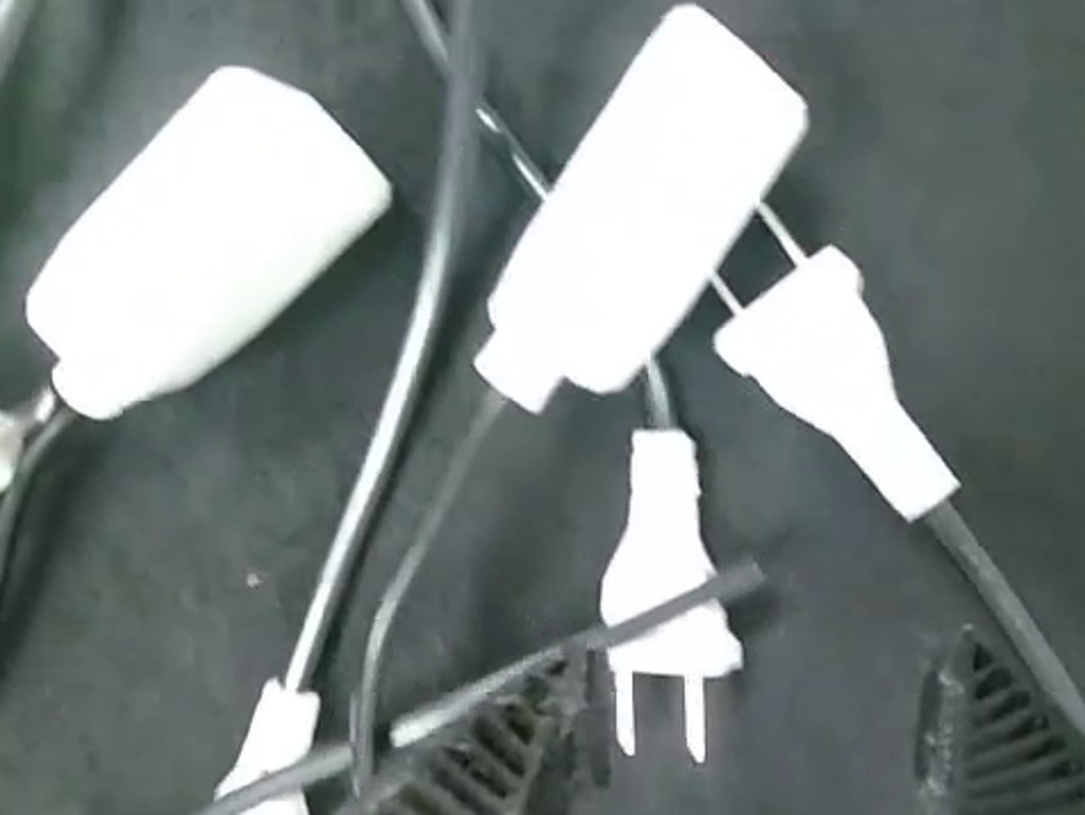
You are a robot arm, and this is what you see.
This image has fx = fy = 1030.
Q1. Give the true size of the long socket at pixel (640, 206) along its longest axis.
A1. 5.0 centimetres

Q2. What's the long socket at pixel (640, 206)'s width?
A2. 2.5 centimetres

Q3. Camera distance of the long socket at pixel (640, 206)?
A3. 14.1 centimetres

